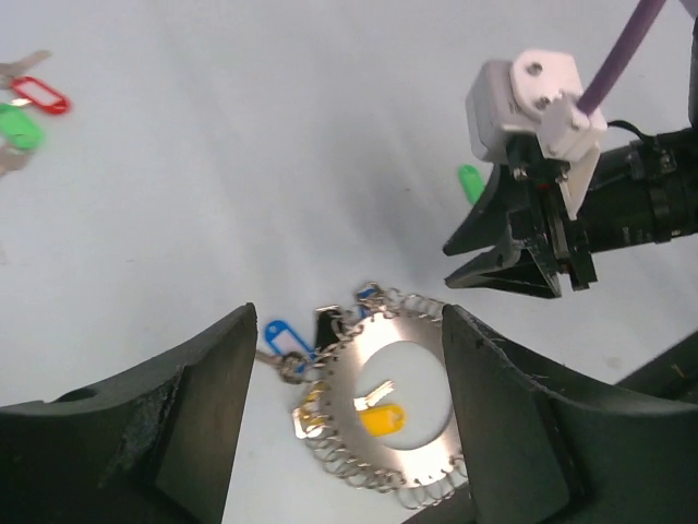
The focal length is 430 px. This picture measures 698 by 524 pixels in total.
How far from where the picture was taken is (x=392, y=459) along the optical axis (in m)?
0.332

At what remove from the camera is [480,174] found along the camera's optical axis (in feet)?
1.410

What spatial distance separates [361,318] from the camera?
1.180ft

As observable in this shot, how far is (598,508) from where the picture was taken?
62 mm

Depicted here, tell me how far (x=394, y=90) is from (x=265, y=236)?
210mm

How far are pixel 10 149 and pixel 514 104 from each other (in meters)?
0.378

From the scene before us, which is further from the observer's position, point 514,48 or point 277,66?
point 514,48

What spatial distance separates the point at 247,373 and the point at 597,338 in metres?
0.381

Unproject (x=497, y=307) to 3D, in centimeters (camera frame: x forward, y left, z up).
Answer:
(39.2, -13.4, -3.9)

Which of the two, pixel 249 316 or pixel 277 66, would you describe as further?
pixel 277 66

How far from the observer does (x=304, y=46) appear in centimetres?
43.2

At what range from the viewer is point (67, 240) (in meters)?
0.328

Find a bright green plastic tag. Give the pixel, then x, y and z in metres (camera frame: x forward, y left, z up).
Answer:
(470,182), at (0.422, -0.117, 0.082)

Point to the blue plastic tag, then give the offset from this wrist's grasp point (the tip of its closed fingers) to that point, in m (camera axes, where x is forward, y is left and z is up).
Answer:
(286, 335), offset (0.193, 0.052, -0.039)

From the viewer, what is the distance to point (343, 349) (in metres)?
0.347

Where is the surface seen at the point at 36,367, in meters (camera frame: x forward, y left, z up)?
(0.299, 0.224, -0.072)

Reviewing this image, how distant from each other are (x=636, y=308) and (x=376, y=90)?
34.4 cm

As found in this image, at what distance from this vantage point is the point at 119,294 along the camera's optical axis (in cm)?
32.5

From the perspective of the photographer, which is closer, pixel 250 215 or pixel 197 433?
pixel 197 433
